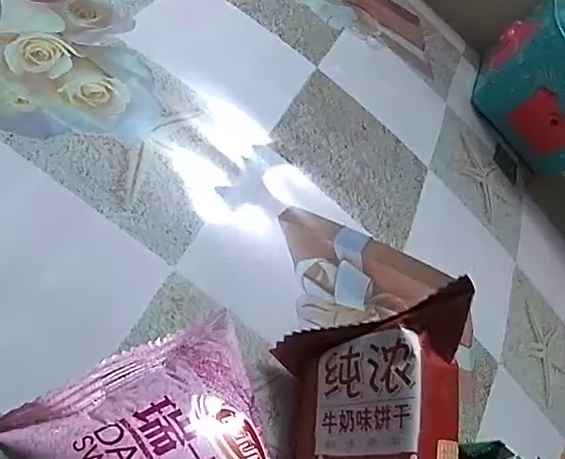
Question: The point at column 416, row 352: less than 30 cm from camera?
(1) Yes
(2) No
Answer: (1)

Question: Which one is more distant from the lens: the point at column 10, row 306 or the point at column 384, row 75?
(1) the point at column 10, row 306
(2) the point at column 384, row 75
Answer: (2)

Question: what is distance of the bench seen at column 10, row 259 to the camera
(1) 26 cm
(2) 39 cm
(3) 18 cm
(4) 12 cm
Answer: (4)

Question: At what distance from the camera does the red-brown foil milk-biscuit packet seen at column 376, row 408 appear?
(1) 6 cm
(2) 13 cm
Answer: (2)

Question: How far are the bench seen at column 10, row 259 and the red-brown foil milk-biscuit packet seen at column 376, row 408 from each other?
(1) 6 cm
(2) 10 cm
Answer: (2)

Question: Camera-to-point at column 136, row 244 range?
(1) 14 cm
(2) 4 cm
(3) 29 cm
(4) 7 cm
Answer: (1)

